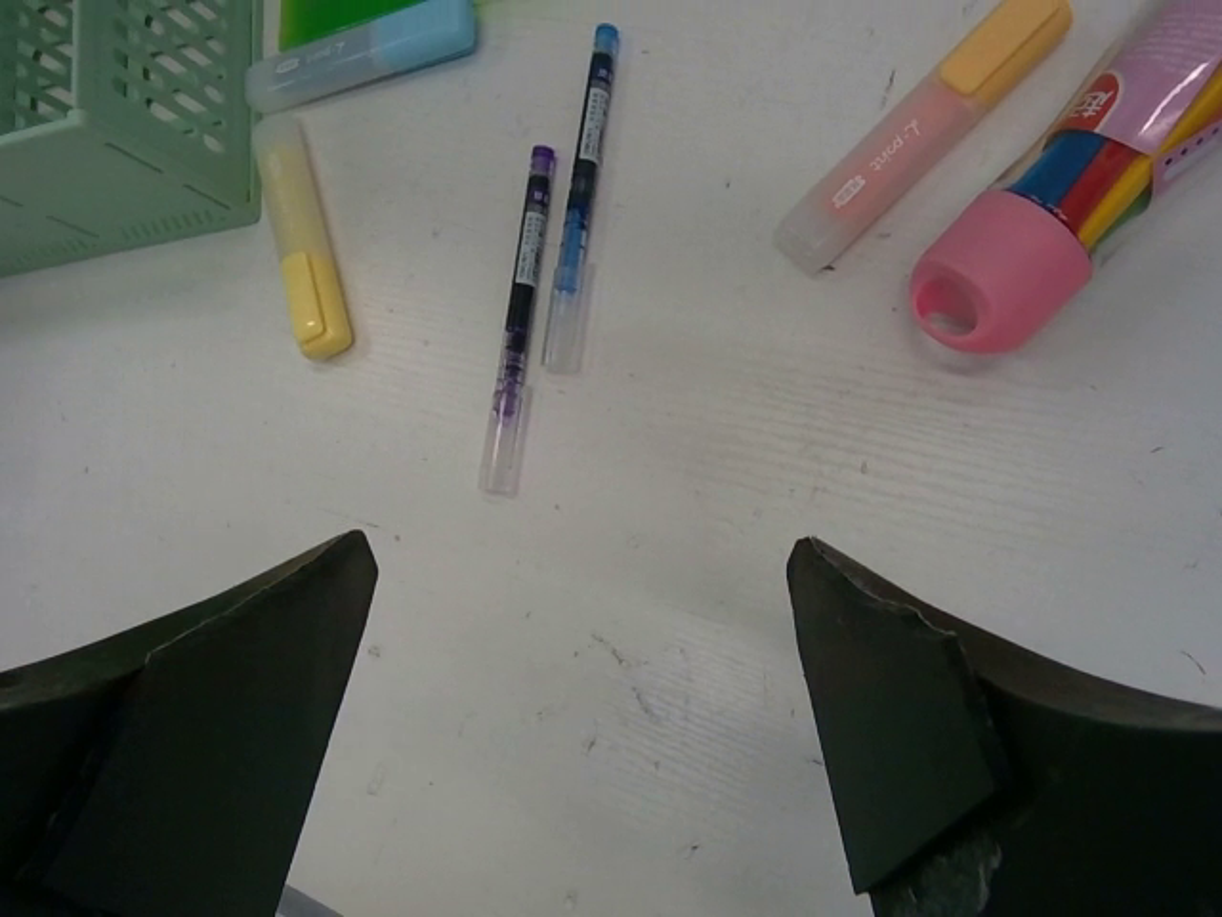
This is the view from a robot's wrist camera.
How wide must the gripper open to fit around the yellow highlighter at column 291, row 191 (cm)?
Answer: 2.2 cm
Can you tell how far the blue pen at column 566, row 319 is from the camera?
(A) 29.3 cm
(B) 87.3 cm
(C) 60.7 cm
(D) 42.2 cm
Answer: (A) 29.3 cm
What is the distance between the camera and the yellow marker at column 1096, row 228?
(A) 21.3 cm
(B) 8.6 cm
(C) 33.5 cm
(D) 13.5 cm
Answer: (A) 21.3 cm
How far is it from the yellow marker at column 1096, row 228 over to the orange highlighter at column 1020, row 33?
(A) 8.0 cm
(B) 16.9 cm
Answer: (A) 8.0 cm
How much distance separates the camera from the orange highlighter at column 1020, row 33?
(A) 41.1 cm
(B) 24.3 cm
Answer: (B) 24.3 cm
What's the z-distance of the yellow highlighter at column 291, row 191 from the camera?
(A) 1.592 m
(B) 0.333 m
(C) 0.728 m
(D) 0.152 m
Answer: (B) 0.333 m
